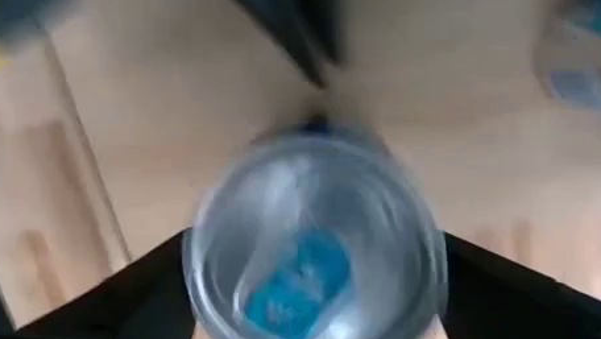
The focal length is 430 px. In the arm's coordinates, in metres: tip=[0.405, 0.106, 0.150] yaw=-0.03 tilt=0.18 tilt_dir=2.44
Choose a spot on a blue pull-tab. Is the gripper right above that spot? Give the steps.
Blue pull-tab: at (286, 304)
Spot straight below the gripper: (326, 243)
Offset right in the image ≈ -0.006 m
Offset up in the image ≈ 0.000 m
Image right, in the arm's axes = (cos(yaw), sin(yaw)) = (cos(-0.03), sin(-0.03)) = (1.000, -0.030)
Image up, in the arm's axes = (-sin(yaw), cos(yaw)) = (0.030, 1.000)
Move = offset right × image right + offset up × image up = -0.006 × (1.000, -0.030) + 0.000 × (0.030, 1.000) = (-0.006, 0.000) m
Goal = tip + move = (0.405, 0.106) + (-0.006, 0.000) = (0.399, 0.106) m
Distance to move = √((-0.006)² + 0.000²) = 0.006 m
Lined up (within 0.02 m)? 0.006 < 0.02, so yes
